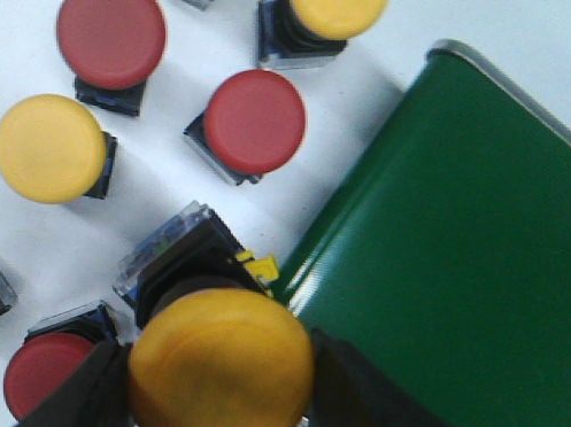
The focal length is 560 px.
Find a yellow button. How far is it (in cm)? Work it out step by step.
Pixel: (51, 142)
Edge pixels: (50, 94), (50, 202)
Size in pixels = 202 - 94 = 108 px
Physical size ≈ 3.8 cm
Depth = focal length · physical size / size in pixels = 560 · 3.8 / 108 = 19.7 cm
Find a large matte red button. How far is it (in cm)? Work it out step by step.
Pixel: (255, 111)
Edge pixels: (219, 158), (292, 85)
Size in pixels = √((292 - 219)² + (158 - 85)²) = 103 px
Physical size ≈ 3.8 cm
Depth = focal length · physical size / size in pixels = 560 · 3.8 / 103 = 20.7 cm
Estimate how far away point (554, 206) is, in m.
0.232
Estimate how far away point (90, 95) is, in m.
0.247
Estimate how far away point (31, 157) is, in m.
0.198
